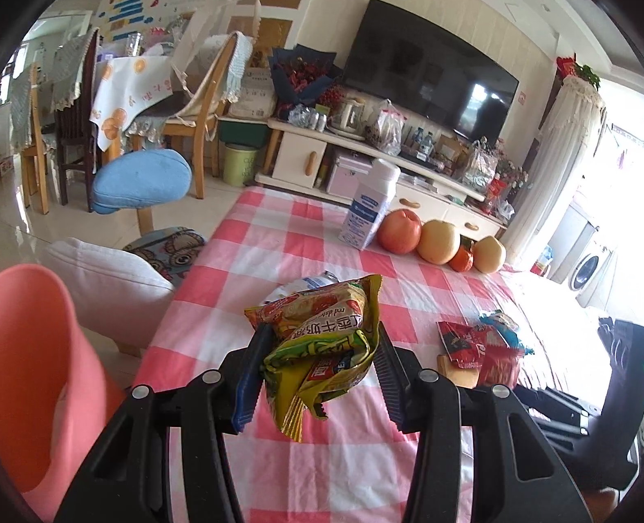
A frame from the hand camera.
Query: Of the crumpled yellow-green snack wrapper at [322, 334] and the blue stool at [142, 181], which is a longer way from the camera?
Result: The blue stool
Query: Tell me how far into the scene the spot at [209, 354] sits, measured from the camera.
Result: Roughly 18.7 centimetres
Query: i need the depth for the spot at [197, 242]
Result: Roughly 57.1 centimetres
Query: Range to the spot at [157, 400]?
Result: Roughly 6.2 centimetres
